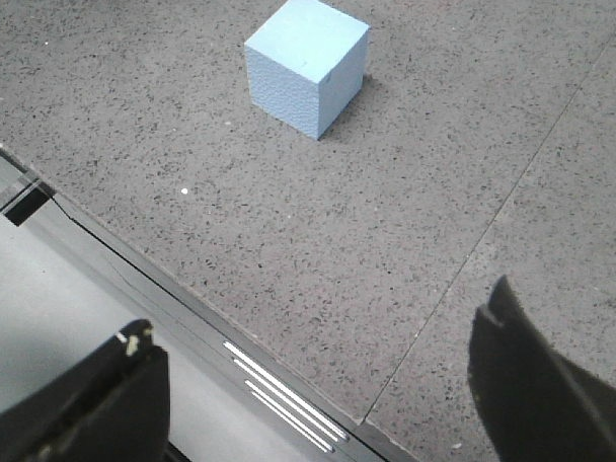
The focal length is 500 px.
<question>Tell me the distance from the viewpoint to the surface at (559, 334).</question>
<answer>11.8 inches</answer>
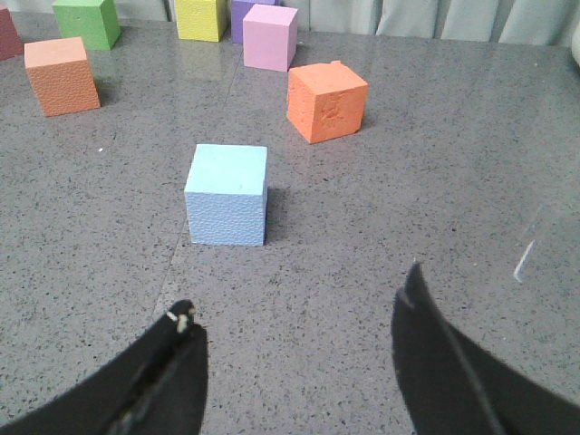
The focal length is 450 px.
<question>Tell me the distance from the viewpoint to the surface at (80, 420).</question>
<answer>2.6 inches</answer>
